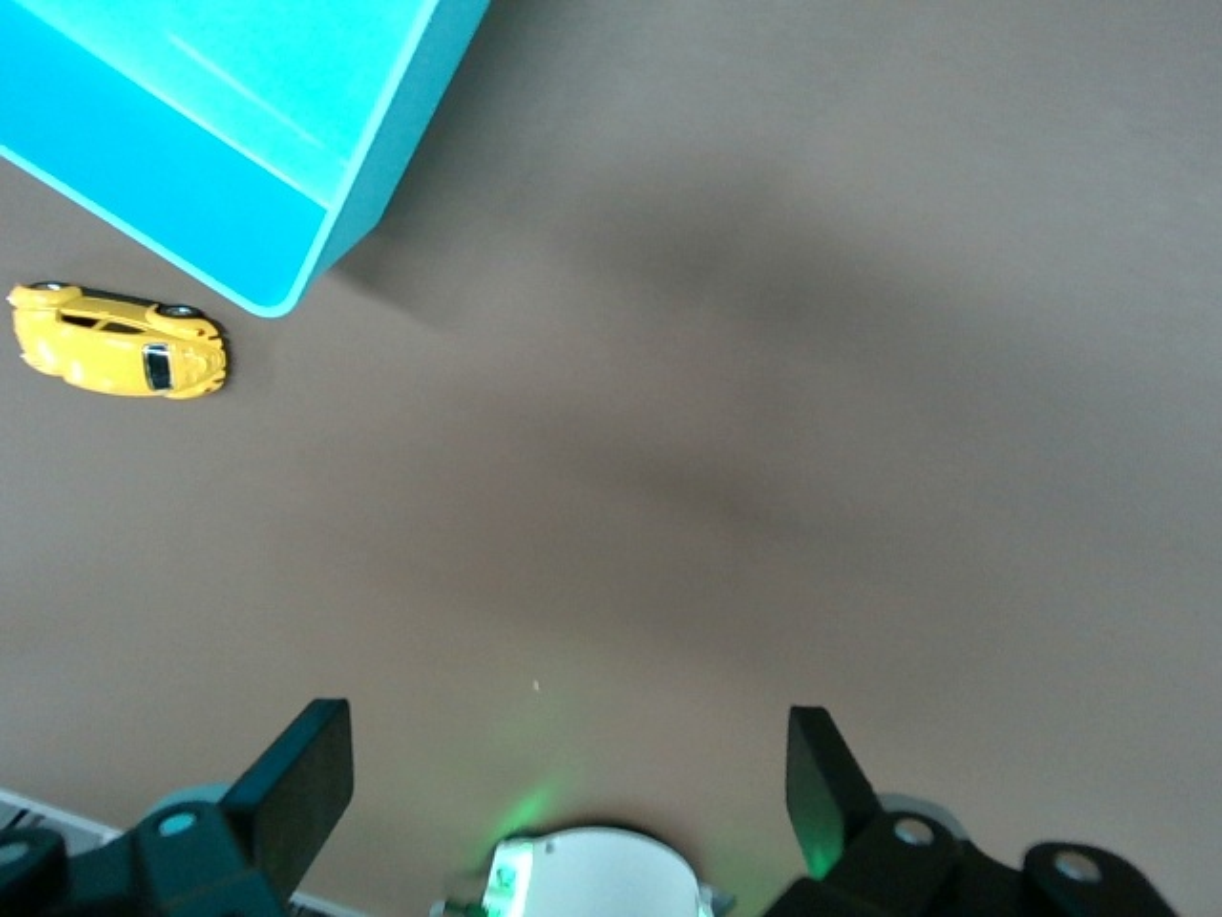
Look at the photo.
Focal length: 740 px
The teal bin at (x=230, y=115) would fall on which page of a book spread, left or right, if the image is printed mirrored?
Answer:
right
If this photo were printed and then turned round through a full circle, which side would the yellow beetle car be on, left or right?
Answer:
left
Would cropping away the left half of the photo leave the yellow beetle car in it?
Answer:
no
